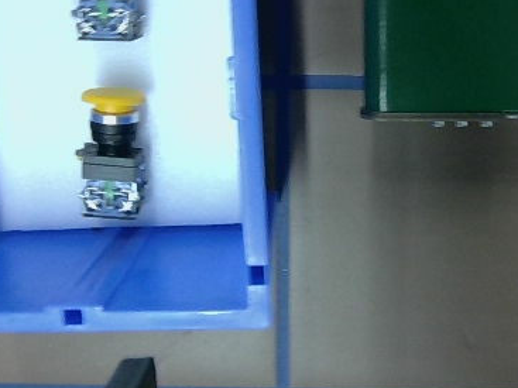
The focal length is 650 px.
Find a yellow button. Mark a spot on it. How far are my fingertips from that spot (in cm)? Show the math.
Where the fingertips would meet: pixel (362, 369), depth ≈ 16.0 cm
Yellow button: pixel (112, 100), depth ≈ 39.2 cm
Forward = object depth − fingertip depth = 39.2 − 16.0 = 23.2 cm
Right of the fingertips ≈ -13.2 cm
Down from the fingertips ≈ -7.8 cm
Straight-line distance = √(forward² + right² + down²) = √(23.2² + (-13.2)² + (-7.8)²) = 27.8 cm
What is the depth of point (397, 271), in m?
0.48
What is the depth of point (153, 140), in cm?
42.5
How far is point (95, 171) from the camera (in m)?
0.40
